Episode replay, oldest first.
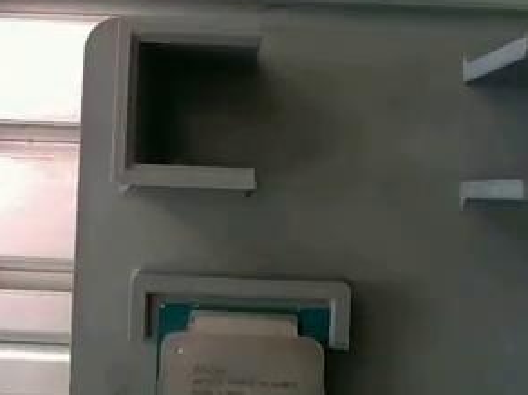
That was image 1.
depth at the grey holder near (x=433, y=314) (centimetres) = 20.8
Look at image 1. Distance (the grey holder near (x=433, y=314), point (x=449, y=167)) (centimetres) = 4.2
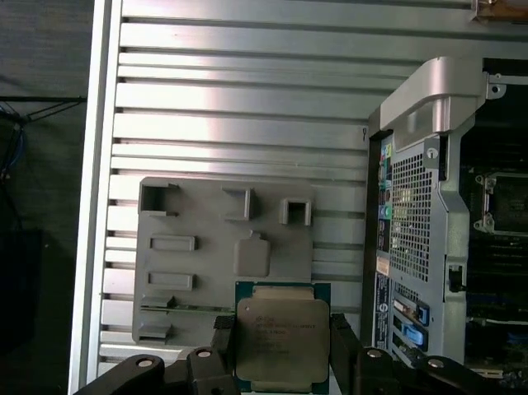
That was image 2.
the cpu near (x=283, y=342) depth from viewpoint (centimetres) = 15.0
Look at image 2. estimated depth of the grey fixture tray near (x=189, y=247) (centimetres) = 39.7
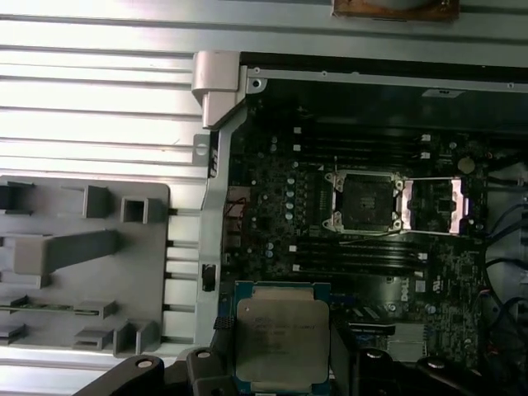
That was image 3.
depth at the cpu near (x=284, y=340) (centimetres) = 14.9
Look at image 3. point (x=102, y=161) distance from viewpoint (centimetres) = 41.4
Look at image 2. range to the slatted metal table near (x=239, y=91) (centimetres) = 42.0
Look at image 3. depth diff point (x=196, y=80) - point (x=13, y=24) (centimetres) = -17.6
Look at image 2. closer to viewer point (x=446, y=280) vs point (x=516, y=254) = point (x=446, y=280)
